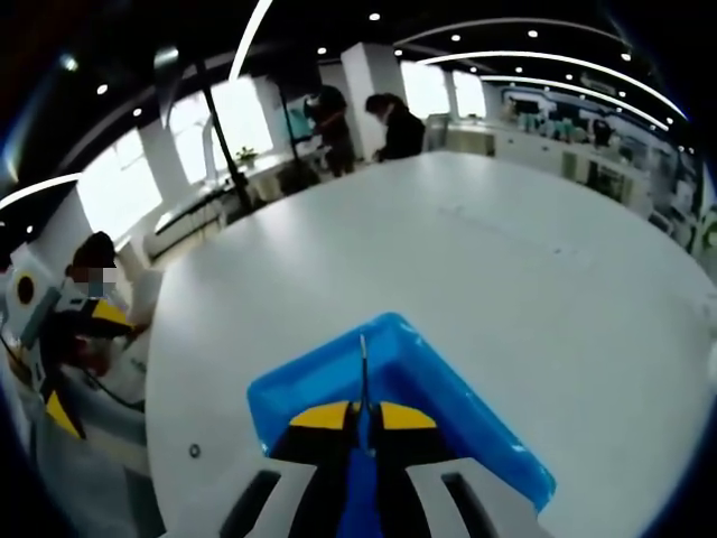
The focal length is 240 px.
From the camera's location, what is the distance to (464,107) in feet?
12.88

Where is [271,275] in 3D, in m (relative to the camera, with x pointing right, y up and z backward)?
(-0.138, 0.017, -0.346)

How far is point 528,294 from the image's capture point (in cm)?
22.3

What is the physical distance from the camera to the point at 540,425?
12.1cm

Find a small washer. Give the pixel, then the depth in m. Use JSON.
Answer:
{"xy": [193, 452], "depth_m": 0.142}

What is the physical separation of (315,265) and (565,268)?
0.36 metres

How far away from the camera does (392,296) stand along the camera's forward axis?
0.865 feet

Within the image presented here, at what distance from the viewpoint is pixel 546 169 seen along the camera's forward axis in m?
1.48

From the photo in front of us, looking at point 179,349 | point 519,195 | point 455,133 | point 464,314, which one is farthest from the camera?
point 455,133

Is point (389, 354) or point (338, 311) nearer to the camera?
point (389, 354)

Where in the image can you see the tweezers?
(363, 371)

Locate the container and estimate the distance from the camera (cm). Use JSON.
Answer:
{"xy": [459, 409], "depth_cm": 12.5}

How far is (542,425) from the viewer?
0.12 m

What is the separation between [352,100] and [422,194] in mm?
3820

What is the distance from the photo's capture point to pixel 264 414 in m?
0.14

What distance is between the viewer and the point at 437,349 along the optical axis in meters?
0.20

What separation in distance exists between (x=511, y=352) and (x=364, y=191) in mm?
510

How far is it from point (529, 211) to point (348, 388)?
458mm

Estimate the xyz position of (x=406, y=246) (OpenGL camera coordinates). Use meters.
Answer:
(0.065, 0.059, -0.338)

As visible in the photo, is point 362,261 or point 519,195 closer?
point 362,261
